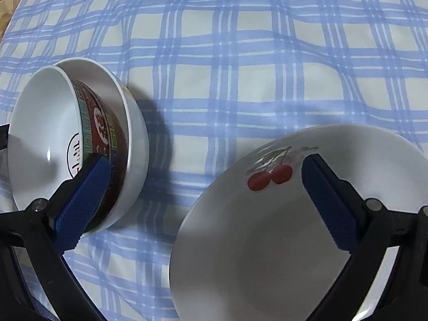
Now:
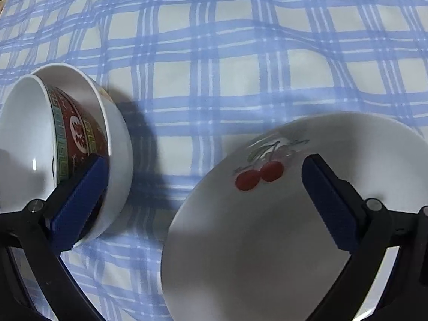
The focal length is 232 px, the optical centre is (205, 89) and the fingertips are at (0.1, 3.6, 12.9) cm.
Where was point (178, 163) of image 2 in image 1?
[193, 161]
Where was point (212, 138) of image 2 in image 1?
[227, 140]
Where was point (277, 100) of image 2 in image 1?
[291, 109]
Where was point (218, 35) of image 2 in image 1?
[239, 43]
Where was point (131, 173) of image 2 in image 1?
[146, 168]
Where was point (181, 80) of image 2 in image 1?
[201, 83]
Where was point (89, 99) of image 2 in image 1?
[111, 94]
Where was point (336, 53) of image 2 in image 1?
[348, 68]
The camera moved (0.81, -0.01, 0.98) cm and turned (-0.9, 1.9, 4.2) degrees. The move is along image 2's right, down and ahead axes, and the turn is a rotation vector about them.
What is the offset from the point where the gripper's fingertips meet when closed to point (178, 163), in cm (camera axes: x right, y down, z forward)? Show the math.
Same point in image 1: (193, 161)
Lens distortion: small
Without the rotation = (193, 161) rotated by (0.9, -1.9, -4.2) degrees = (191, 158)
Disparity in x = 191 - 178 = 13 px
Pixels from centre = 191 - 205 = -14 px
Depth = (focal length × move right - pixels from centre × move ahead) / disparity = (232 × 0.81 - (-14) × 0.98) / 13 = (187.92 - (-13.72)) / 13 = 201.64 / 13 = 15.5 cm
Right of the camera ≈ -1.9 cm
Down from the camera ≈ 5.1 cm
Offset = (right, down, depth) - fingertips = (-1.9, 5.1, 15.5) - (0.1, 3.6, 12.9) = (-2.0, 1.5, 2.6) cm
Between the fingers? no
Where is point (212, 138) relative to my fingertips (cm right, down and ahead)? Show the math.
Same point in image 1: (227, 140)
Lens distortion: small
Without the rotation = (227, 140) rotated by (0.9, -1.9, -4.2) degrees = (223, 135)
Disparity in x = 223 - 212 = 11 px
Pixels from centre = 223 - 205 = 18 px
Depth = (focal length × move right - pixels from centre × move ahead) / disparity = (232 × 0.81 - 18 × 0.98) / 11 = (187.92 - 17.64) / 11 = 170.28 / 11 = 15.5 cm
Right of the camera = (x - centre x) × depth / focal length = (212 - 205) × 15.5 / 232 = 0.5 cm
Down from the camera = (y - centre y) × depth / focal length = (138 - 89) × 15.5 / 232 = 3.3 cm
Offset = (right, down, depth) - fingertips = (0.5, 3.3, 15.5) - (0.1, 3.6, 12.9) = (0.4, -0.3, 2.6) cm
Between the fingers? no
